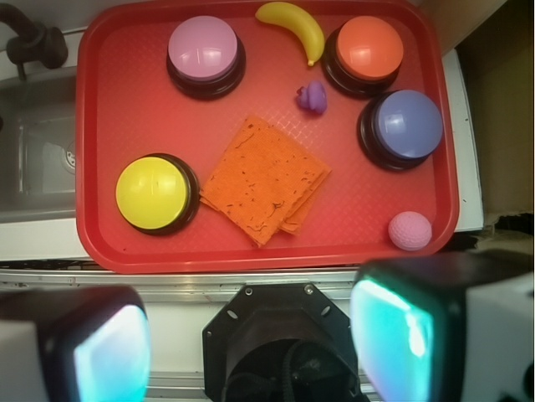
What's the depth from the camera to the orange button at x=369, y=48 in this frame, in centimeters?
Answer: 27.6 centimeters
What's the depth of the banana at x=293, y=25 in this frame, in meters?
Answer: 0.304 meters
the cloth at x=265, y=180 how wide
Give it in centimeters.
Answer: 10.9 centimeters
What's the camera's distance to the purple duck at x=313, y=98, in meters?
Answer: 0.294 meters
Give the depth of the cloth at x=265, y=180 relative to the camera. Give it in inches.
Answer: 11.3 inches
